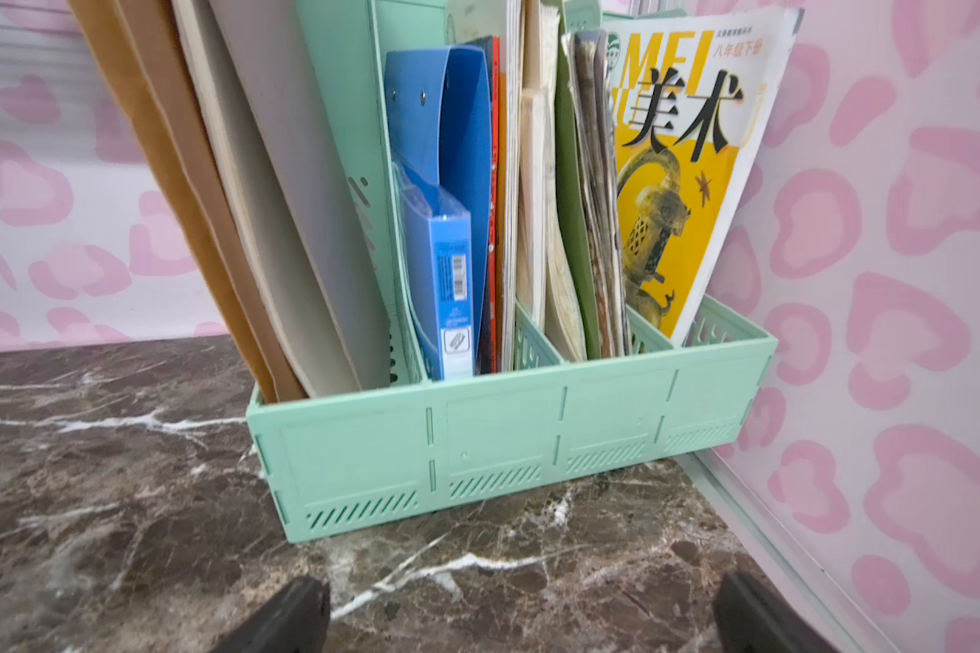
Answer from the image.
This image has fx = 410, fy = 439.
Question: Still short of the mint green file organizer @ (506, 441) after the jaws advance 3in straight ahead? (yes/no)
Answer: Yes

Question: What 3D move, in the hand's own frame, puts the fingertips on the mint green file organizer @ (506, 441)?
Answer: Left: 0.3in, down: 2.4in and forward: 5.5in

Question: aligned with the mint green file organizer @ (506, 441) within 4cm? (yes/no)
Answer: No

